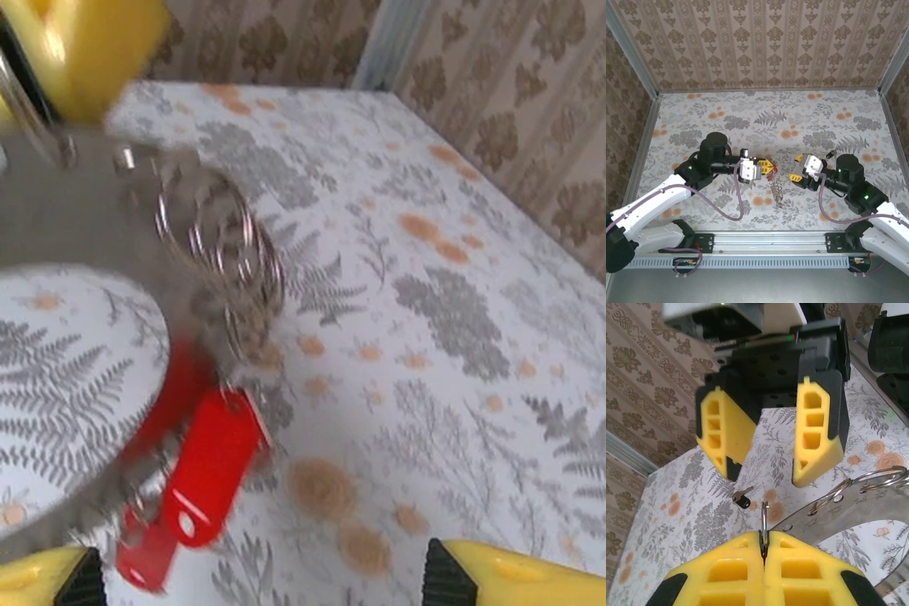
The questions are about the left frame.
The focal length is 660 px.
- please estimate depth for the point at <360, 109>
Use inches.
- Around 31.9 inches.
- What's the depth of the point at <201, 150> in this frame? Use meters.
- Around 0.629 meters.
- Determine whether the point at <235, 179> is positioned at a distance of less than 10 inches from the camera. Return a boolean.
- False
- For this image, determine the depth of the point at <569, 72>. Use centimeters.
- Around 71.3 centimeters.
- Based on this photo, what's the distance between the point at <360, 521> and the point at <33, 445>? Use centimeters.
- Around 18.4 centimeters.
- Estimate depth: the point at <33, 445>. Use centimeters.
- Around 34.2 centimeters.
